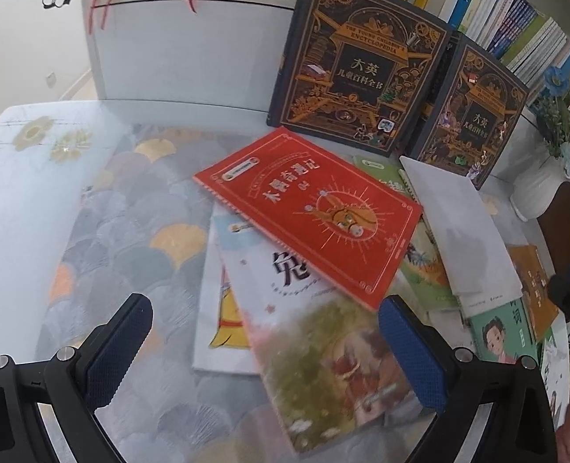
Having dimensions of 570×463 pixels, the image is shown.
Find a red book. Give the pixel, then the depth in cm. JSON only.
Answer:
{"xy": [310, 211], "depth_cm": 27.5}

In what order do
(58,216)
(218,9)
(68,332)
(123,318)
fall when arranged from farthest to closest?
(218,9) > (58,216) > (68,332) > (123,318)

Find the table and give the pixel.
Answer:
[2,233]

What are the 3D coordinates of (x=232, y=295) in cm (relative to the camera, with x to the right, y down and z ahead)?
(-4.7, 5.9, 23.9)

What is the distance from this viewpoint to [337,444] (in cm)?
19.3

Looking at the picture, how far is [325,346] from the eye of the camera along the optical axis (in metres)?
0.21

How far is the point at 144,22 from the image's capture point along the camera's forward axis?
251mm

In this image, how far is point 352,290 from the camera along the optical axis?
235 mm

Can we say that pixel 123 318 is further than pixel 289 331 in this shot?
No

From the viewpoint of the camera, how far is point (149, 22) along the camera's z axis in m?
0.25

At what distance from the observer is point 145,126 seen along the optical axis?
12.29 inches

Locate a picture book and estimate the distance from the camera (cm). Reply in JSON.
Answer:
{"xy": [332, 365], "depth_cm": 20.5}

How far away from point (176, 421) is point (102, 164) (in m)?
0.28

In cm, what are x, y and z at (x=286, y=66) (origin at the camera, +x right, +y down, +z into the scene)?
(0.5, -20.7, 29.5)

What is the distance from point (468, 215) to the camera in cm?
35.8

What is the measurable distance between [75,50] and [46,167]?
5.993 feet

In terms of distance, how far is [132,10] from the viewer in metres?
0.23

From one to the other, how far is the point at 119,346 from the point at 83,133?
34.5 centimetres

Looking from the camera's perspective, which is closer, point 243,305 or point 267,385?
point 267,385

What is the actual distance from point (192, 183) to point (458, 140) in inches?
15.15
